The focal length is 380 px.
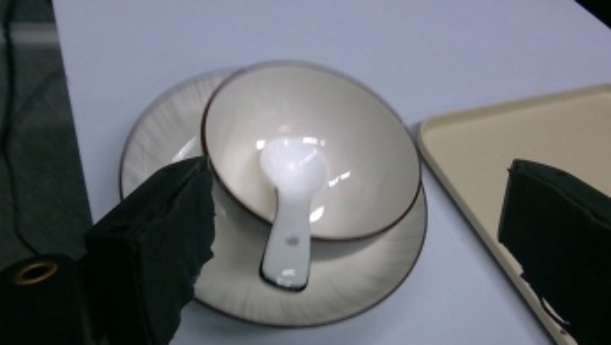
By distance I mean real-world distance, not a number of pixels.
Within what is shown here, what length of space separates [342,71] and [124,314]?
1.034ft

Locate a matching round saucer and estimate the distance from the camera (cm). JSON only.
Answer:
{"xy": [344, 287], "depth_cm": 20.5}

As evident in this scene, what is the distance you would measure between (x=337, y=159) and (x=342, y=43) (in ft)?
0.625

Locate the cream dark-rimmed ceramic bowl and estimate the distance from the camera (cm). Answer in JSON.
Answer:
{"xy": [363, 145], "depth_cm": 23.0}

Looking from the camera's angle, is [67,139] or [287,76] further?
[67,139]

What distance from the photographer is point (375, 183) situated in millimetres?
223

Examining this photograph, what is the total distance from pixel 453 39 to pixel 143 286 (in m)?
0.472

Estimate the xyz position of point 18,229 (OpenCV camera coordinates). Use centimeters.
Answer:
(-63.2, 12.6, 86.7)

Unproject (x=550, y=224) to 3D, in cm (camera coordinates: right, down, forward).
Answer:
(5.2, 1.1, 7.9)

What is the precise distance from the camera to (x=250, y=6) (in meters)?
0.375

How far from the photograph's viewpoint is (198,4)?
0.354m

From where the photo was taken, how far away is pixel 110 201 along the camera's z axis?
222 millimetres

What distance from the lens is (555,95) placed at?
416mm

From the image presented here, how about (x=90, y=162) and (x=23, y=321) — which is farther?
(x=90, y=162)

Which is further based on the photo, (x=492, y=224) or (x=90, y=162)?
(x=492, y=224)

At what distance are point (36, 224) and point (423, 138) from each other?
36.04 inches

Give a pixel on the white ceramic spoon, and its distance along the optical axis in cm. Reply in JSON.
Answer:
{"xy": [287, 212], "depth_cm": 16.4}

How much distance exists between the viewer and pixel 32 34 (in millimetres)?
1212

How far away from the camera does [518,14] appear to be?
21.91 inches

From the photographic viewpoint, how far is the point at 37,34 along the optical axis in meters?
1.218
